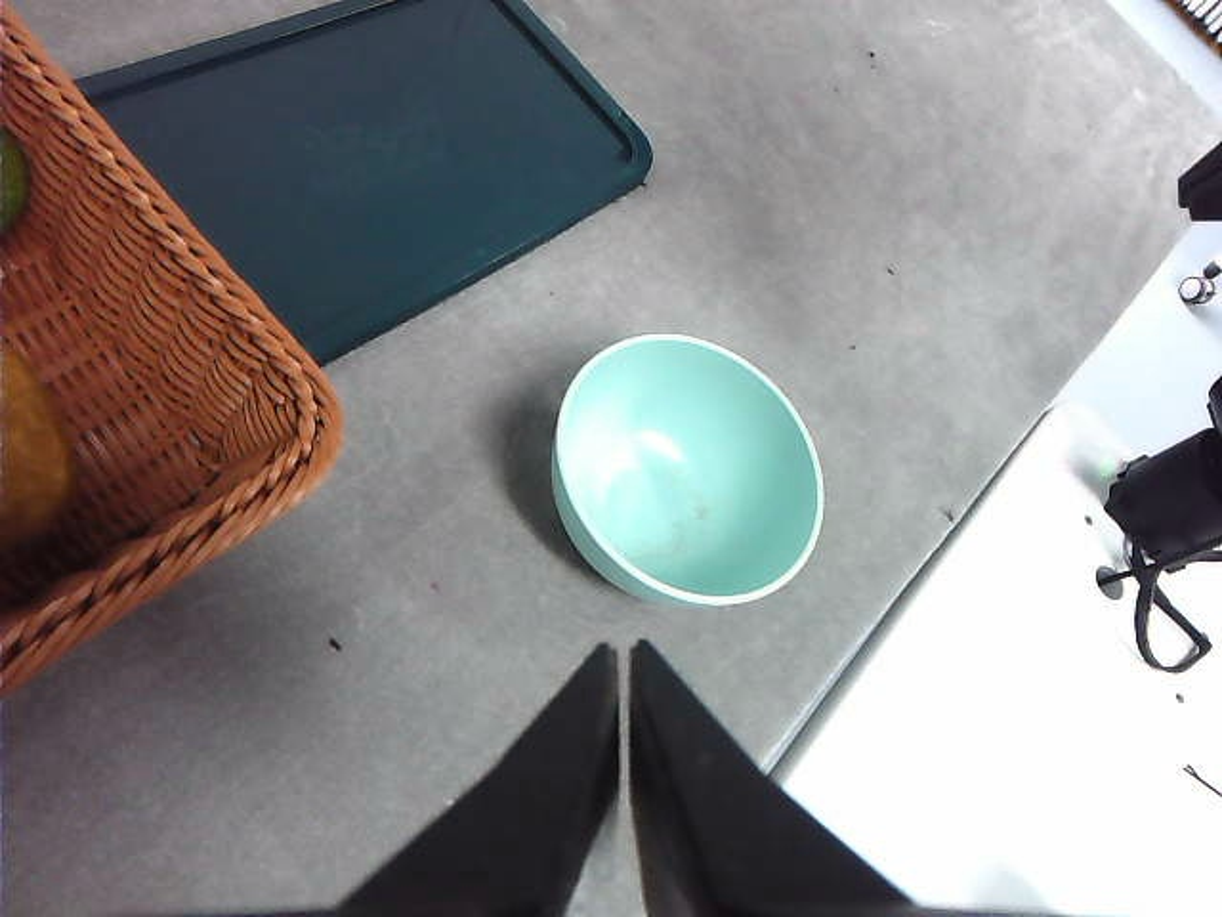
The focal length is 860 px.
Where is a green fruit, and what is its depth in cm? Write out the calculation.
Pixel: (14, 172)
Edge pixels: (14, 138), (14, 220)
Size in the image = 220 - 138 = 82 px
Actual size ≈ 2.9 cm
Depth = focal length · actual size / size in the image = 860 · 2.9 / 82 = 30.4 cm
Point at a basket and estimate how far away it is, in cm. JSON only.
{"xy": [201, 419], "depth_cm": 32.3}
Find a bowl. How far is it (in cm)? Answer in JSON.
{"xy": [684, 463], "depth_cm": 41.8}
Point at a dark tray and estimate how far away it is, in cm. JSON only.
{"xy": [371, 153], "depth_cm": 42.3}
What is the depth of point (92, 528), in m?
0.303
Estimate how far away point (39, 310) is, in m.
0.326
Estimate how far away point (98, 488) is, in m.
0.309
